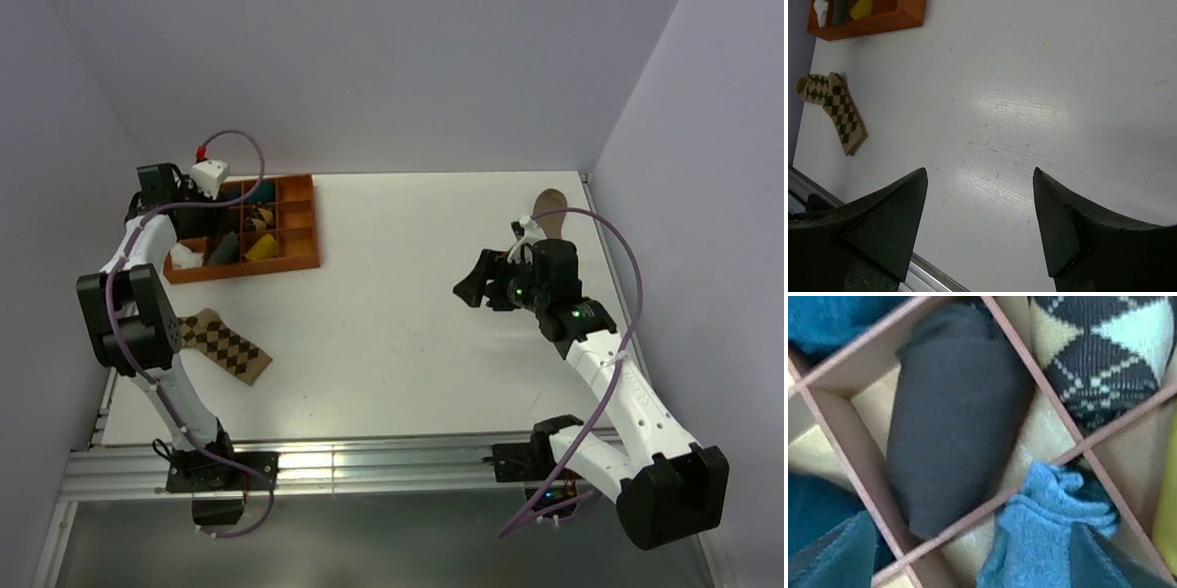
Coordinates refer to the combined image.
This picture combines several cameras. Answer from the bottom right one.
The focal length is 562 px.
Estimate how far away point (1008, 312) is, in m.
0.26
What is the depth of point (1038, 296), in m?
0.22
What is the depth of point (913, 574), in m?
0.22
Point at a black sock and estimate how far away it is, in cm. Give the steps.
Location: (953, 412)
Edges: (893, 413), (1020, 428)
Size in the image = sqrt((1020 - 893)**2 + (428 - 413)**2) = 128 px
True size ~ 5.2 cm
Depth = focal length * true size / size in the image = 562 * 5.2 / 128 = 22.8 cm
